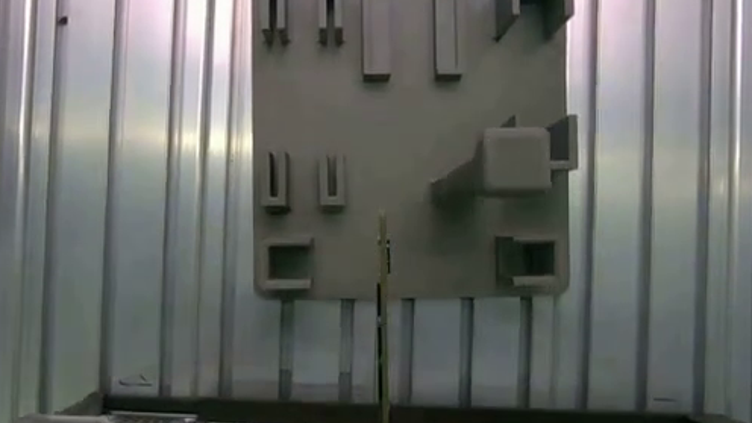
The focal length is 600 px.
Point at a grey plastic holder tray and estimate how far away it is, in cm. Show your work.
Location: (408, 87)
Edge pixels: (254, 135), (575, 129)
Span in the image = √((575 - 254)² + (135 - 129)²) = 321 px
Actual span ≈ 20.2 cm
Distance = focal length × actual span / span in the image = 600 × 20.2 / 321 = 37.8 cm
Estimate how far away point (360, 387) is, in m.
0.397
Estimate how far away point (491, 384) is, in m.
0.397
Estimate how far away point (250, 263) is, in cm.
40.0
